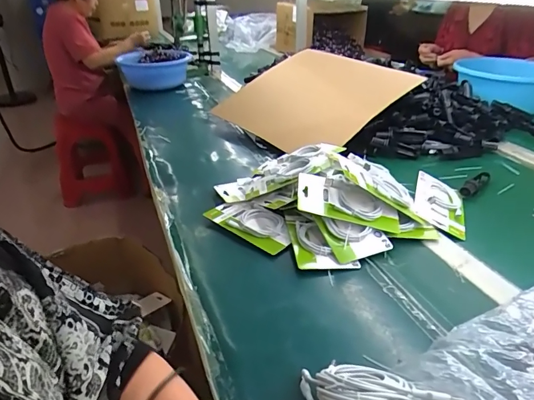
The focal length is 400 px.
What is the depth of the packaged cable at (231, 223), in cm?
74.6
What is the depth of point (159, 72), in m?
1.767
